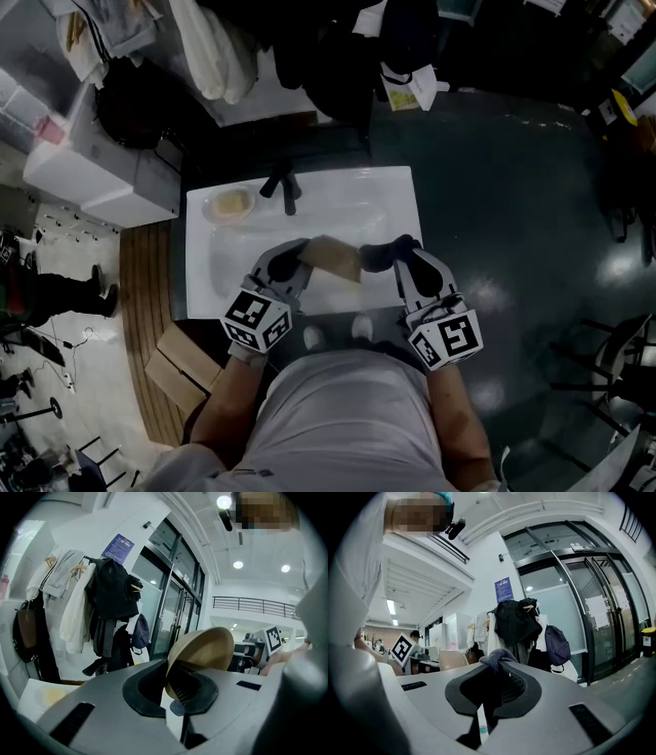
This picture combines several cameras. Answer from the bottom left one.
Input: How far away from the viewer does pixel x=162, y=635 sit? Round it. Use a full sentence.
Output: Looking through the camera, pixel x=162, y=635 is about 2.0 m away.
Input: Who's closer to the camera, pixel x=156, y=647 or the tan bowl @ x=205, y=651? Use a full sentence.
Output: Looking at pixel x=156, y=647 and the tan bowl @ x=205, y=651, the camera sits closer to the tan bowl @ x=205, y=651.
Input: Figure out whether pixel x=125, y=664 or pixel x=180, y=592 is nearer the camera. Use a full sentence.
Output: Of pixel x=125, y=664 and pixel x=180, y=592, the one nearer the lens is pixel x=125, y=664.
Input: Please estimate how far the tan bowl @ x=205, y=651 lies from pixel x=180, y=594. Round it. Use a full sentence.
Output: The direct distance between the tan bowl @ x=205, y=651 and pixel x=180, y=594 works out to 2.5 m.
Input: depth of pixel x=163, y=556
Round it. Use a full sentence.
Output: From the viewpoint of this photo, pixel x=163, y=556 is 1.5 m away.
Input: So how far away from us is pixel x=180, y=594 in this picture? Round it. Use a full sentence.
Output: From the lens, pixel x=180, y=594 is about 2.4 m away.
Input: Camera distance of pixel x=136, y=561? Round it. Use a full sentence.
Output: In this image, the depth of pixel x=136, y=561 is roughly 1.3 m.
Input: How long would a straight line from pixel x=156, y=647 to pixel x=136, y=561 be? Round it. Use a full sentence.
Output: Taking depth into account, pixel x=156, y=647 and pixel x=136, y=561 are 2.0 m apart.
